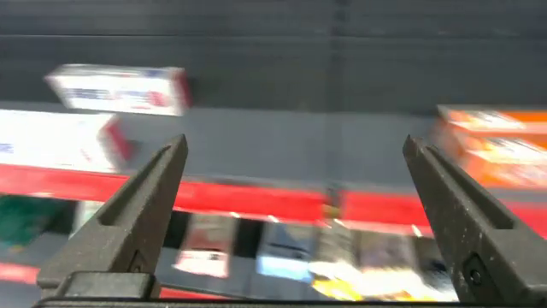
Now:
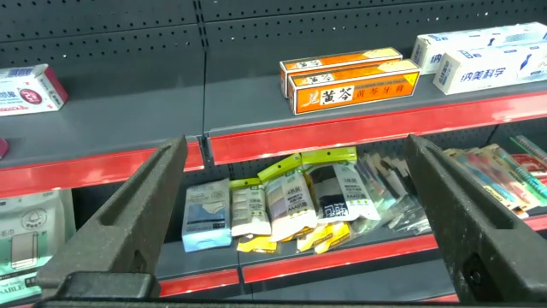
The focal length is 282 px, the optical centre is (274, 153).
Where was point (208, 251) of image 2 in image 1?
[282, 280]
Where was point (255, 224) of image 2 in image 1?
[340, 266]
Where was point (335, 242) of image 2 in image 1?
out of view
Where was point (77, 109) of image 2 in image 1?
[196, 118]
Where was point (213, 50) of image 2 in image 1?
[345, 69]
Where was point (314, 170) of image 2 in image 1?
hidden
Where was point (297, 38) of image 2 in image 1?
[451, 68]
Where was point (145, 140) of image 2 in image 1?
[268, 177]
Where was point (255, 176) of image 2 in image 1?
hidden
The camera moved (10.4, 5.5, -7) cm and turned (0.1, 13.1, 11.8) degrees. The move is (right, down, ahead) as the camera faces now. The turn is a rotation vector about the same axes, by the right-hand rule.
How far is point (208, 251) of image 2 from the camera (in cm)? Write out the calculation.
Match in image 1: (282, 280)
Lens distortion: small
Without the rotation = (282, 280) rotated by (-0.1, -13.1, -11.8) degrees = (244, 284)
Parallax in x = 244 − 208 = 36 px
Pixels from centre = 244 − 274 = -30 px
Depth = (focal length × move right − pixels from centre × move ahead) ÷ parallax = (282 × 10.4 − (-30) × (-7)) ÷ 36 = (2932.8 − 210) ÷ 36 = 2722.8 ÷ 36 = 75.6 cm
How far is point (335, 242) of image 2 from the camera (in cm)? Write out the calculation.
Match in image 1: out of view, so can't triangulate
Depth ≈ 79.6 cm
